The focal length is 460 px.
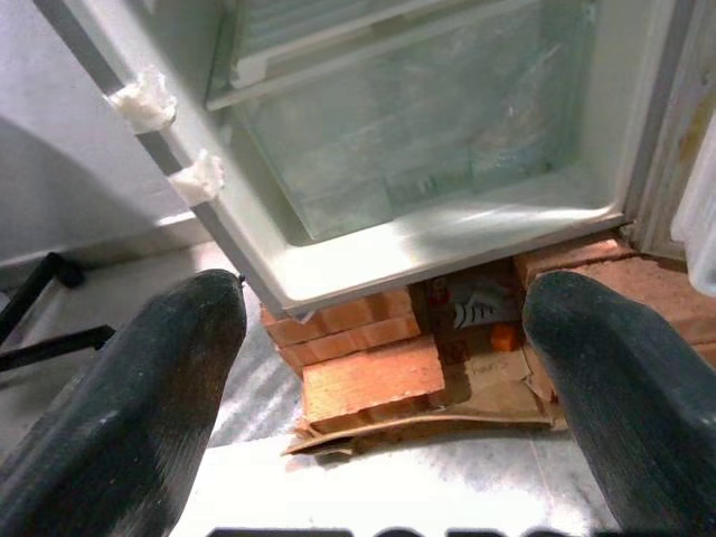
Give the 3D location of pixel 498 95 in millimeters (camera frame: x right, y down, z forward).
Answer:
(143, -178, 470)

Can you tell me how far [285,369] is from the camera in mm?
785

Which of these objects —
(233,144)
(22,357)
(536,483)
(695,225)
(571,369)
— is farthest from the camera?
(22,357)

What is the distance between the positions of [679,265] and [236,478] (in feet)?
2.145

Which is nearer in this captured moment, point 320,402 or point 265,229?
point 265,229

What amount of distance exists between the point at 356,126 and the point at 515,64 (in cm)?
16.7

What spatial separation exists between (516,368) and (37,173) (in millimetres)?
944

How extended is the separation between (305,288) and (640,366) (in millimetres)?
505

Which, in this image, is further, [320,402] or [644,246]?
[320,402]

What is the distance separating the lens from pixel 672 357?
0.064 metres

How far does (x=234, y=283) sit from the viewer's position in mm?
96

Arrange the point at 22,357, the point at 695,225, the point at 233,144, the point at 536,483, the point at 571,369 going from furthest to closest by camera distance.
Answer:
the point at 22,357, the point at 536,483, the point at 233,144, the point at 695,225, the point at 571,369

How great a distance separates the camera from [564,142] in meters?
0.526

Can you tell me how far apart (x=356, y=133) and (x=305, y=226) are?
14.2 centimetres

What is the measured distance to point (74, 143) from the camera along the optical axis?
2.779 ft

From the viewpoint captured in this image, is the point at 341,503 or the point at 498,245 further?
the point at 341,503

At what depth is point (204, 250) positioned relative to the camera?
1.021 metres

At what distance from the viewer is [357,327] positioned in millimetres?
638

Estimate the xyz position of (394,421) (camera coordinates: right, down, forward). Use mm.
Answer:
(44, 195, 583)

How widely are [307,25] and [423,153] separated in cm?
17.9

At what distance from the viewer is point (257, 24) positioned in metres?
0.465

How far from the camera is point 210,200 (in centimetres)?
42.1

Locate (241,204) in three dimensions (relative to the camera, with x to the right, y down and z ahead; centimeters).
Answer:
(-12.3, -6.6, 47.3)
